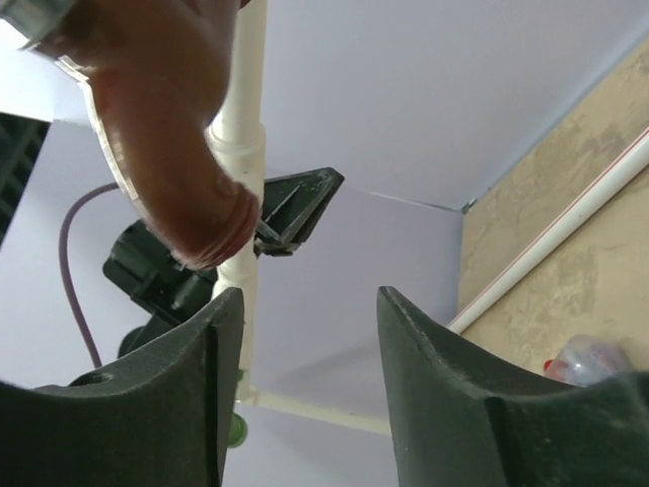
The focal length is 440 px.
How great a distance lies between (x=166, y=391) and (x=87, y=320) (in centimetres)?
83.6

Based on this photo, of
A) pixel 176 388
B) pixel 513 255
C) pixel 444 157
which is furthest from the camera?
pixel 444 157

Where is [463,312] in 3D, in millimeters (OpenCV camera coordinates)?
(246, 123, 781)

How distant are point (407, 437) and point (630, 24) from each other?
620mm

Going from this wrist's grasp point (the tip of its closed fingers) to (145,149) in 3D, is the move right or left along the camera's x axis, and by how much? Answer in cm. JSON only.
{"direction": "left", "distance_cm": 3.0}

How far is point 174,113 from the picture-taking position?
3.37 inches

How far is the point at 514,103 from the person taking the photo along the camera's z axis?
0.668 metres

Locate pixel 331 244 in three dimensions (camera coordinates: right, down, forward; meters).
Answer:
(0.013, 0.001, 0.921)

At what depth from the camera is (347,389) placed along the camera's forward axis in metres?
0.817

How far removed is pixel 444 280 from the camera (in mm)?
930

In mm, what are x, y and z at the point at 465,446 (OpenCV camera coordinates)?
(20, 29, 62)

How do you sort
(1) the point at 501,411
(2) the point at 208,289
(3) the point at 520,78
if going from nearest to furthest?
(1) the point at 501,411 < (2) the point at 208,289 < (3) the point at 520,78

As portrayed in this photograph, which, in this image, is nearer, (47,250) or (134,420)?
(134,420)

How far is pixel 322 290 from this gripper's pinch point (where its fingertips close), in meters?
0.736

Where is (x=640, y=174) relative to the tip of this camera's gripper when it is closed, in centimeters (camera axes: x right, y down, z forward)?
(33.2, -9.0, 31.0)

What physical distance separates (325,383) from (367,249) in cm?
28.7

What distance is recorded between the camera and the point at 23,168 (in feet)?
8.222

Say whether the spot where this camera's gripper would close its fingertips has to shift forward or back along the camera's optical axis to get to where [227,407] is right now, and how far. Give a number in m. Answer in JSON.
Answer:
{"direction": "back", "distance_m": 0.032}

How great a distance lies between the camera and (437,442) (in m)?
0.075

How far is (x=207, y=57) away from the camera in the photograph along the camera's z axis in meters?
0.089

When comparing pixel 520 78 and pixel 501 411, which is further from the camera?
pixel 520 78

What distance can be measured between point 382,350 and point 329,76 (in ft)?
2.038

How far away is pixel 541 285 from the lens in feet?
1.953

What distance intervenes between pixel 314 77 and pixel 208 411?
66.5 centimetres

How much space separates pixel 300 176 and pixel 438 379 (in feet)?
1.120

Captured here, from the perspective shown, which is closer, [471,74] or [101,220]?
[471,74]

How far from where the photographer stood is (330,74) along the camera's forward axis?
2.226 feet
